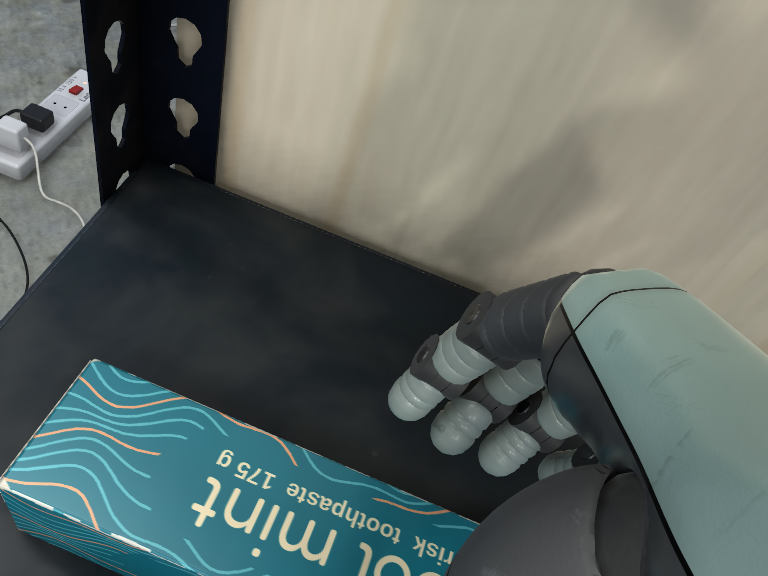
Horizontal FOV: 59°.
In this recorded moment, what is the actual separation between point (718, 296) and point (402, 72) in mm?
167

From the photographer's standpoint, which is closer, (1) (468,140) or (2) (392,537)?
(2) (392,537)

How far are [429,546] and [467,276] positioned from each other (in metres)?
0.152

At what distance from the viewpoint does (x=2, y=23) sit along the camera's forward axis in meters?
1.360

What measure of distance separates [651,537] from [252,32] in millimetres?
244

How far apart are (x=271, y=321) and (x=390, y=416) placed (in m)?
0.064

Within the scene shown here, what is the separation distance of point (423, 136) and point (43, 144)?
1.064m

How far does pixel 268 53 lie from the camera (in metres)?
0.276

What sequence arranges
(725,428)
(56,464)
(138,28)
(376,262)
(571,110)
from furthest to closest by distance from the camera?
(376,262) > (138,28) > (571,110) > (56,464) > (725,428)

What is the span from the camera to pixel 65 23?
4.617 feet

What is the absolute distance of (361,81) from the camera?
273mm

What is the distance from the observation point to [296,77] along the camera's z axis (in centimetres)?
28.0

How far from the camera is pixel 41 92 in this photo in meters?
1.270

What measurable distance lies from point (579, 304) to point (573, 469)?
0.038 m

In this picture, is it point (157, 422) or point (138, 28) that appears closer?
point (157, 422)

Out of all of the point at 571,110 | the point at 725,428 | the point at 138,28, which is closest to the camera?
the point at 725,428

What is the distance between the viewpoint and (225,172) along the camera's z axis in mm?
331

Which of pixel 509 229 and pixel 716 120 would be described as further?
pixel 509 229

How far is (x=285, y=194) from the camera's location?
33.0cm

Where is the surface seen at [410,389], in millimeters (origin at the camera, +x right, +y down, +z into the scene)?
(8, 30, 203)

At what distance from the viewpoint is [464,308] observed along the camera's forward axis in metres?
0.321

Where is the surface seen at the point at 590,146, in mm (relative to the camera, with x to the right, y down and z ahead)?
(80, -55, 264)

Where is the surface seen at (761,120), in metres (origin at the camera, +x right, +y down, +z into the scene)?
(0.131, -0.058, 0.237)
